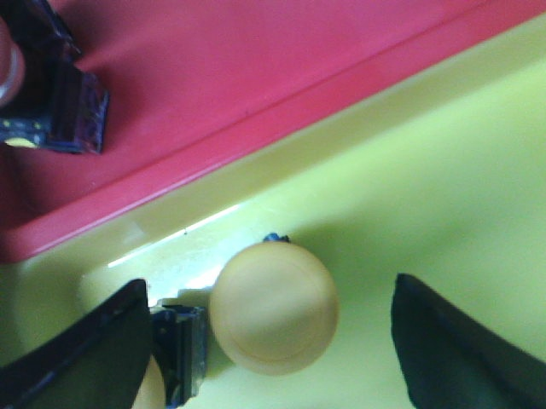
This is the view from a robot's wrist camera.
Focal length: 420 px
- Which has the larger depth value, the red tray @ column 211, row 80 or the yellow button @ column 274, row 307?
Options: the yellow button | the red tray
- the red tray
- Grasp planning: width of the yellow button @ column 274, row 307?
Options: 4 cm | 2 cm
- 4 cm
